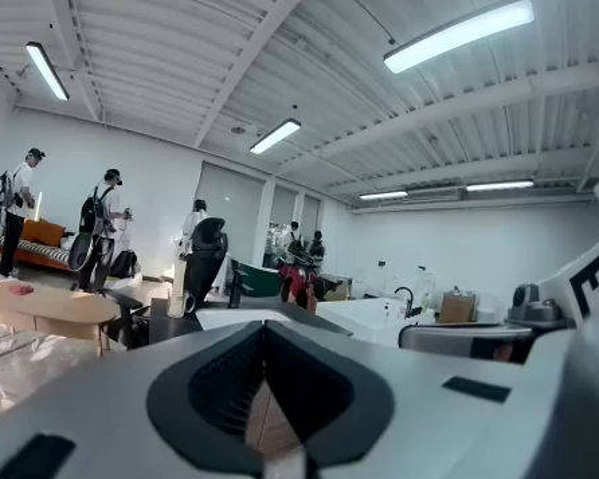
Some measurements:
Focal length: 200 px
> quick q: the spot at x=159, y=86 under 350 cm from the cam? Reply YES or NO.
YES
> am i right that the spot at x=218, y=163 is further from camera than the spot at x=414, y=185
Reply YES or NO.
NO
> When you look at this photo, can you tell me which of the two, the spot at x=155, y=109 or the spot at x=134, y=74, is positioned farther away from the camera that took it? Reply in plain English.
My answer is the spot at x=155, y=109.
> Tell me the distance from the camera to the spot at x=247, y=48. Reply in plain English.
136 cm from the camera.
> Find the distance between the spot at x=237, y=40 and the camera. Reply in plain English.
Around 132 cm.
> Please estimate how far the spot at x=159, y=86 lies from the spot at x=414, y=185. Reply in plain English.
Roughly 527 cm in a straight line.
